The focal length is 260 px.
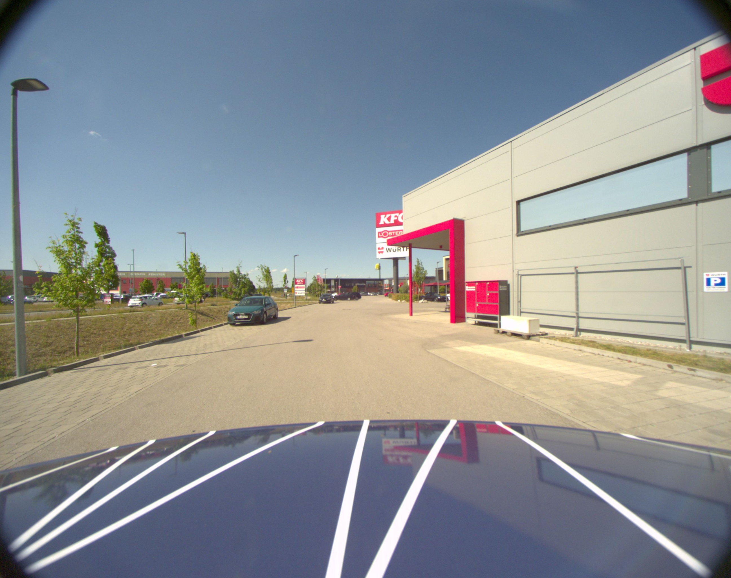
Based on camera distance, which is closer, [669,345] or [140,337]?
[669,345]

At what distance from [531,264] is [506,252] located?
0.96m

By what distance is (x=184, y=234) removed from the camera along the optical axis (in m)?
23.7

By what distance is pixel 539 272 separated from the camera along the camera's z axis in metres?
8.21

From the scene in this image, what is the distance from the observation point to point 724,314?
5256 mm

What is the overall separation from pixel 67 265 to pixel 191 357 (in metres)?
7.84

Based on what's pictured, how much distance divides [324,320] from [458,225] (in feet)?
28.0

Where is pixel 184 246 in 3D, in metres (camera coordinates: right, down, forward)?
(-16.82, -4.14, 23.68)

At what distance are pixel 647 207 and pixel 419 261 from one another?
92.4 feet

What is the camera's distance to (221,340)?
31.6ft

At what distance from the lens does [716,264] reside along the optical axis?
5319 millimetres

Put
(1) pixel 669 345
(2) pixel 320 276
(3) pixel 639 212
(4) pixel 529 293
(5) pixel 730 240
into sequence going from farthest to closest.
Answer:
(2) pixel 320 276 → (4) pixel 529 293 → (3) pixel 639 212 → (1) pixel 669 345 → (5) pixel 730 240

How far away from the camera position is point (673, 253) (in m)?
5.82

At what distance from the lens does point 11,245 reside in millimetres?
5160

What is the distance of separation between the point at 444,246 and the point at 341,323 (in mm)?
7403

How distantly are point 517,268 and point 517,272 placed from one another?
13 cm

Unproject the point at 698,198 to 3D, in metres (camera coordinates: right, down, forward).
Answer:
(7.19, -2.01, 5.57)

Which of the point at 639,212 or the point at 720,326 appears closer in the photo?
the point at 720,326

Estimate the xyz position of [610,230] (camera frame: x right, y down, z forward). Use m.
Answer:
(6.37, -1.60, 6.71)

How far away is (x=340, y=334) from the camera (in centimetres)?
977

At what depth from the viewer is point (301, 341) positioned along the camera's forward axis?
866 centimetres

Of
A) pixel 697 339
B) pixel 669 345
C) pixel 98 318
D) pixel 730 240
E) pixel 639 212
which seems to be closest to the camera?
pixel 730 240

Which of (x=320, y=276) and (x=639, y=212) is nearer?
(x=639, y=212)
